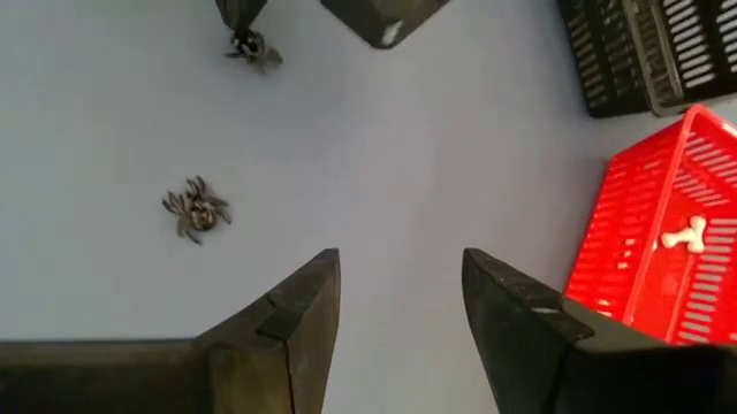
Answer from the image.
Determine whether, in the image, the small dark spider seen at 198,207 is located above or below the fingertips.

above

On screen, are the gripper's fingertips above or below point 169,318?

above

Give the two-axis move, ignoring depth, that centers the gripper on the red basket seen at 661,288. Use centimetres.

18.8 right, 8.4 down

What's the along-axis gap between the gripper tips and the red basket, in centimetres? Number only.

11.9

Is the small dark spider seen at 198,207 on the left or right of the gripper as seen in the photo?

left

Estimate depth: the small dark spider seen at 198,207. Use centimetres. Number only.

19.0

